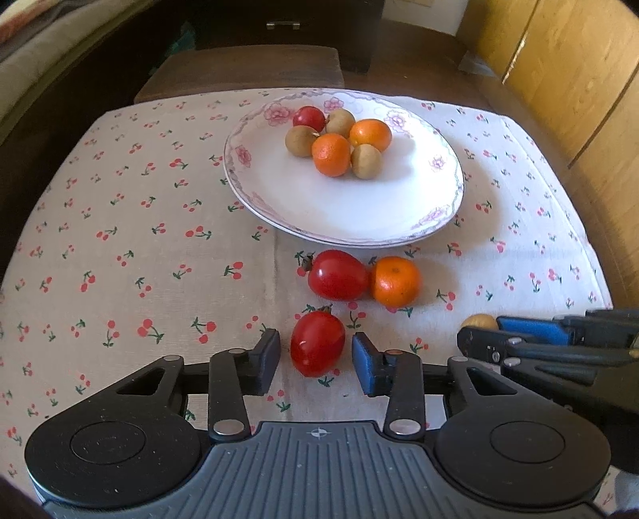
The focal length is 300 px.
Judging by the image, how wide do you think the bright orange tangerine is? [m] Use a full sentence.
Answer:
The width of the bright orange tangerine is 0.031 m.
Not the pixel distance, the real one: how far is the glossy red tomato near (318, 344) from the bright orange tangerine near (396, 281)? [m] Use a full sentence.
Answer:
The Euclidean distance from the glossy red tomato to the bright orange tangerine measures 0.060 m.
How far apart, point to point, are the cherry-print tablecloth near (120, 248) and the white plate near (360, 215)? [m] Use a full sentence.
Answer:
The vector from the cherry-print tablecloth to the white plate has a length of 0.183 m.
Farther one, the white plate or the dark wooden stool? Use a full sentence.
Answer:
In this photo, of the white plate and the dark wooden stool, the more distant one is the dark wooden stool.
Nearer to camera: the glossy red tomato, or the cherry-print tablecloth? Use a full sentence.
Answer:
Looking at the glossy red tomato and the cherry-print tablecloth, the camera sits closer to the glossy red tomato.
